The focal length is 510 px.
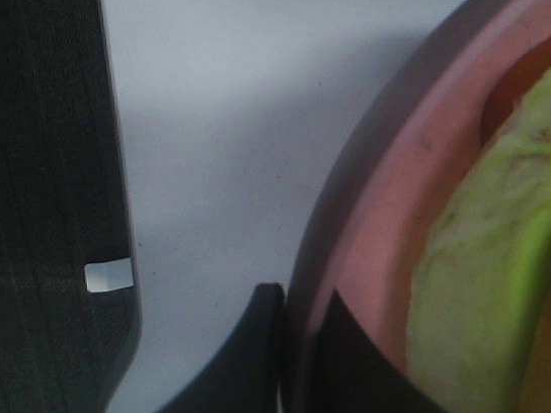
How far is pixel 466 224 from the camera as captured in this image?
123 mm

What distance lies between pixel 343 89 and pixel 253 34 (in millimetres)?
51

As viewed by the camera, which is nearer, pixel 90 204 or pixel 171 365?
pixel 171 365

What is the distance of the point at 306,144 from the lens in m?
0.244

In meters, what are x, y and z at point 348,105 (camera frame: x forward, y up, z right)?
(0.246, 0.050, 0.036)

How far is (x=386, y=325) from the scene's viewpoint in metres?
0.133

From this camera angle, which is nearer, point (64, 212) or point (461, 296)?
point (461, 296)

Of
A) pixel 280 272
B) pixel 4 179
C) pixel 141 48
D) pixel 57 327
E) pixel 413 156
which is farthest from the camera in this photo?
pixel 57 327

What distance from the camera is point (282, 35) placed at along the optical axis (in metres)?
0.225

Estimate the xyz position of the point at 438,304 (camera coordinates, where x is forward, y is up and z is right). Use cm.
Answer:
(12.7, -2.4, 4.1)

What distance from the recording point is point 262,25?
22.2 centimetres

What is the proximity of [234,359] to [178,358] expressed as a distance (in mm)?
188

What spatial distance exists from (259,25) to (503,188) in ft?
0.464

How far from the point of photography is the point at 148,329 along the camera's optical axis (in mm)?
253

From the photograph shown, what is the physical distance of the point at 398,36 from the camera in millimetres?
245

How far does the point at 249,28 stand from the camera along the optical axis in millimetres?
221

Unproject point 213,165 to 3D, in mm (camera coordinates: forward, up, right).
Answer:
(235, 19, -29)

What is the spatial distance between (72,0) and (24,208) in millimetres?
336

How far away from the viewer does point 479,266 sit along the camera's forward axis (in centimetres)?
12.3

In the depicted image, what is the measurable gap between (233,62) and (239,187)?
0.058 meters

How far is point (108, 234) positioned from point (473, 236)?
2.643ft

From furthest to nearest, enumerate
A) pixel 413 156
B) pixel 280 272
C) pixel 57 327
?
pixel 57 327, pixel 280 272, pixel 413 156

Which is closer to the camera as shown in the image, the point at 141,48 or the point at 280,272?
the point at 141,48
